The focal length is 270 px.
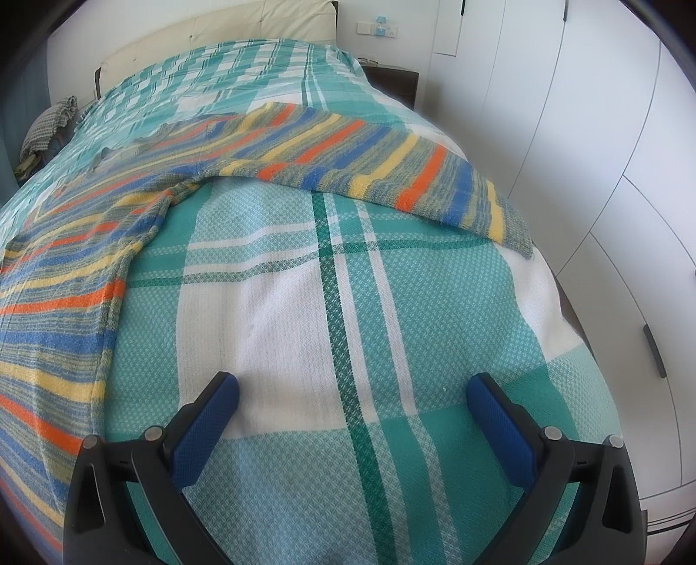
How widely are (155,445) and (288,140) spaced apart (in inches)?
8.91

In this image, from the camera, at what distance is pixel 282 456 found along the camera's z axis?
0.075 meters

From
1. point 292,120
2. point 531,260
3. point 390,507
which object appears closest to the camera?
point 390,507

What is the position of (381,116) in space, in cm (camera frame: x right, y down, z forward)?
(3.3, -19.9, 24.3)

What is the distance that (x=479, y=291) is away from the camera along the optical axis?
0.124 m

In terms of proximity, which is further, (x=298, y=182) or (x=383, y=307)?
(x=298, y=182)

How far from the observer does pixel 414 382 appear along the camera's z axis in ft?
0.318

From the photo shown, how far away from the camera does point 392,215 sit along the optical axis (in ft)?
0.473

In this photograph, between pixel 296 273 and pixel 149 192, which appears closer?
pixel 296 273

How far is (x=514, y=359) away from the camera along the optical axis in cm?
10.6

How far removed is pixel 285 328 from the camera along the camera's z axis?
103mm

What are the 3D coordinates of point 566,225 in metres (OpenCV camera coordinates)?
(0.689, -0.232, 0.627)

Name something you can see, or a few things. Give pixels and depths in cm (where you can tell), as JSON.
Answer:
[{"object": "white wardrobe doors", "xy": [609, 152]}, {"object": "dark nightstand", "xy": [391, 80], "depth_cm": 110.7}]

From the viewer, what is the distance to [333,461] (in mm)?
76

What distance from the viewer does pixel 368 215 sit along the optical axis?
0.143m

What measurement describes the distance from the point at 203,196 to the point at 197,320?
106 mm

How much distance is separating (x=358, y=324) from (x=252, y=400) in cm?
5.0

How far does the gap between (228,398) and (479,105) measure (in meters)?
1.436
